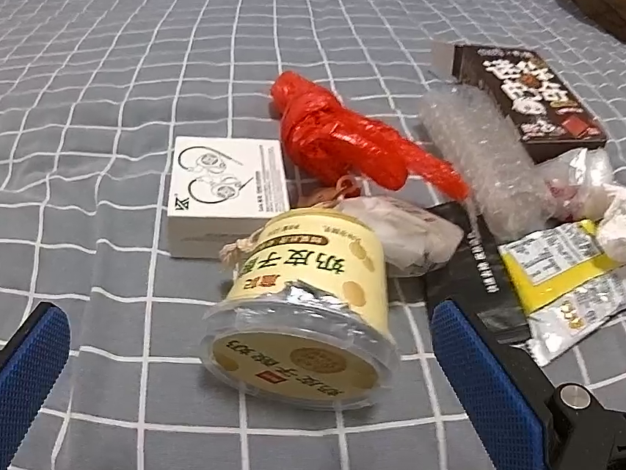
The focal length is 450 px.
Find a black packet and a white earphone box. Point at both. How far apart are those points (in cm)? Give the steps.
Black packet: pixel (474, 277), depth ≈ 24.7 cm
White earphone box: pixel (230, 187), depth ≈ 26.6 cm
Offset across the image ≈ 15.8 cm
Depth offset = 26.6 - 24.7 = 1.9 cm
Distance = √(offset across the image² + depth offset²) = √(15.8² + 1.9²) = 15.9 cm
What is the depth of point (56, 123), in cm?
38.5
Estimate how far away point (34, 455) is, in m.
0.182
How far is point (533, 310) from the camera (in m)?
0.218
